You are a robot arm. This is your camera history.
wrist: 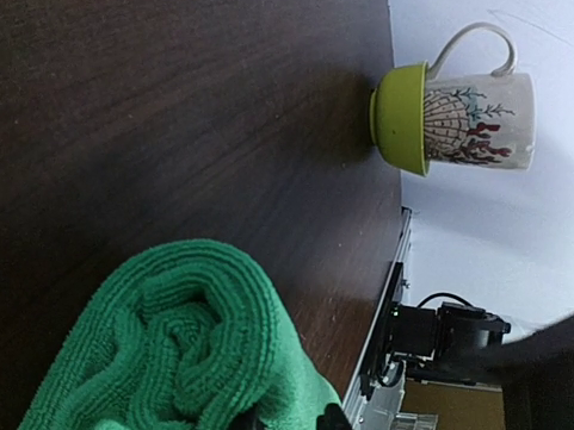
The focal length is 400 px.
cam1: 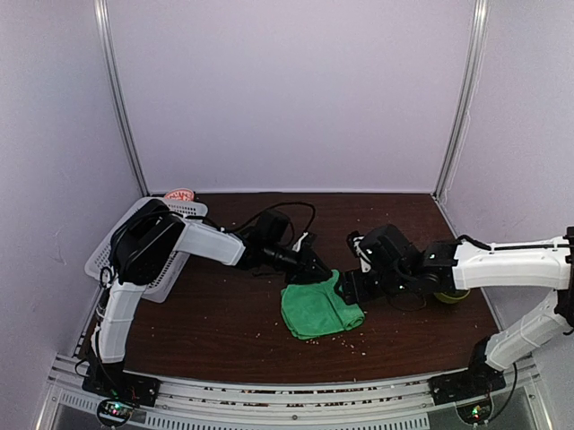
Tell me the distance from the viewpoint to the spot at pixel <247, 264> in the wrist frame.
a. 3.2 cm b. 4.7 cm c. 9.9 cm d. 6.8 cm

c. 9.9 cm

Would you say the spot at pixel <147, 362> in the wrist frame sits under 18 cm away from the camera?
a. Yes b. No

a. Yes

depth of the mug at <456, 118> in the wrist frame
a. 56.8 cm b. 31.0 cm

b. 31.0 cm

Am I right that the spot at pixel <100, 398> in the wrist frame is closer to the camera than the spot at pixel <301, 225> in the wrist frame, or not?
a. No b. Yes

b. Yes

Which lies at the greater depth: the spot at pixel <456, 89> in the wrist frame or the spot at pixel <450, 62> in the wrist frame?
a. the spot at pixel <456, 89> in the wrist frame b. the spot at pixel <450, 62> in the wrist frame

b. the spot at pixel <450, 62> in the wrist frame

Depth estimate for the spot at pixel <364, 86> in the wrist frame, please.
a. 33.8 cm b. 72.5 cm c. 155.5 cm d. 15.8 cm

a. 33.8 cm

